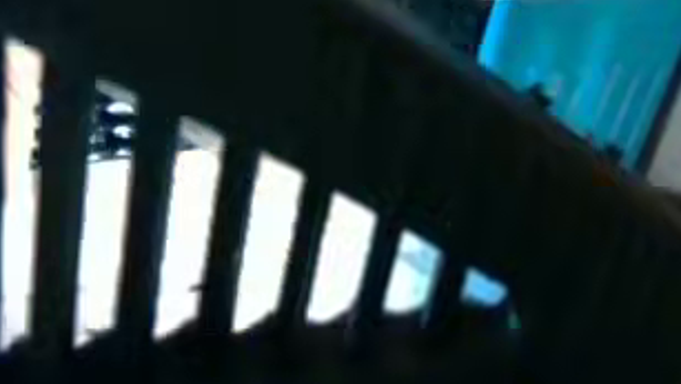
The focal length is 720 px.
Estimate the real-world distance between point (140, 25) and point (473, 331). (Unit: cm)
3.0
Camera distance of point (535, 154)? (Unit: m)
0.044
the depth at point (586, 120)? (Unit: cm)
6.7
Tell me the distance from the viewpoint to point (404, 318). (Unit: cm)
5.2
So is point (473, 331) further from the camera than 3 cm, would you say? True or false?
True
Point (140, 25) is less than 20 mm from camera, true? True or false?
False
